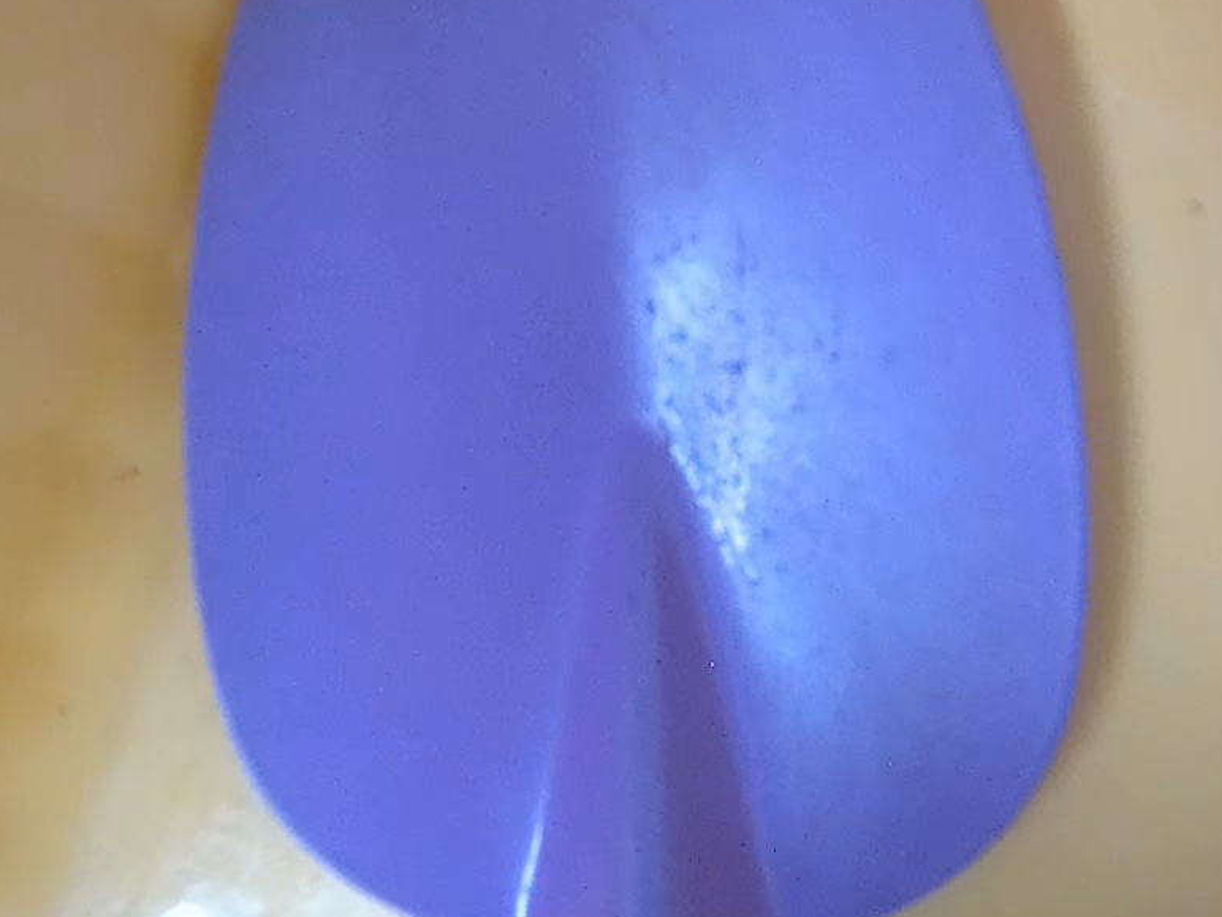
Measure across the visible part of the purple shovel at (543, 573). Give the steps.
Real size ≈ 7.1 cm
Edge pixels: (195, 573), (1083, 573)
Size in pixels = 1083 − 195 = 888 px
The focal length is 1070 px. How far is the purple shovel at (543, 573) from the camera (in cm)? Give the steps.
Distance from the camera = focal length × real size / size in pixels = 1070 × 7.1 / 888 = 8.6 cm
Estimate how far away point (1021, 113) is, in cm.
8.0
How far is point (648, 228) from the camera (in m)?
0.079
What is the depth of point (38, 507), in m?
0.093
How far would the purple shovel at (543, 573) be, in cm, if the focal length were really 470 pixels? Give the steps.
Distance from the camera = focal length × real size / size in pixels = 470 × 7.1 / 888 = 3.8 cm
